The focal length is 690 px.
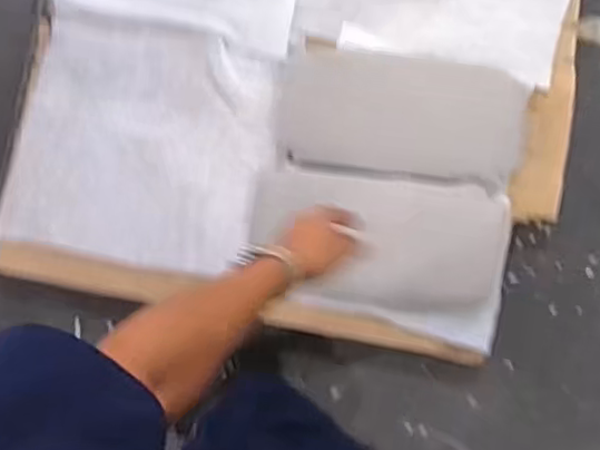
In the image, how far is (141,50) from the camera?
4.605 feet

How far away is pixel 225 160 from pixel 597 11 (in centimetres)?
87.7

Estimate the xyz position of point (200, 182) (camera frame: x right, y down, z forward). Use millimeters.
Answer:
(-198, -86, 1381)

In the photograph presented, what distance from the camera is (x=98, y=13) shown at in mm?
1391

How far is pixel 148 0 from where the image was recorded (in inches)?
55.17

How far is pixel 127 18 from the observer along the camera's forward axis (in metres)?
1.396

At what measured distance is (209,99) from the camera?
54.95 inches

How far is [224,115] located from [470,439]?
2.688 feet

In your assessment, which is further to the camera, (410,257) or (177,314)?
(410,257)

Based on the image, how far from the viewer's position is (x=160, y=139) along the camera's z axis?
1398 mm

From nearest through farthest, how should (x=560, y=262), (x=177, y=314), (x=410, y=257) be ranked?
(x=177, y=314)
(x=410, y=257)
(x=560, y=262)

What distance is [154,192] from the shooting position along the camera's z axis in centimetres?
138.9

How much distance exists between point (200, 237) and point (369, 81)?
460mm

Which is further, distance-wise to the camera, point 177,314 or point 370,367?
point 370,367

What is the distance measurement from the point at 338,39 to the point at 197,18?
0.950ft

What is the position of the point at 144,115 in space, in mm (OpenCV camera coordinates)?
(-319, -224, 1406)

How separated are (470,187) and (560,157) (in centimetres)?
20.4

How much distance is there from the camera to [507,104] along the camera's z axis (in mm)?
1369

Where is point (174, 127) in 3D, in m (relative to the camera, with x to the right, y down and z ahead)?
(-0.256, -0.198, 1.400)

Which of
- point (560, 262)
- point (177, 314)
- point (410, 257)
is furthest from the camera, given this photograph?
point (560, 262)

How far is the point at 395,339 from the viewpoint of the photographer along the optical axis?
1.307 m

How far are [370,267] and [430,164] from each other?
0.247 m
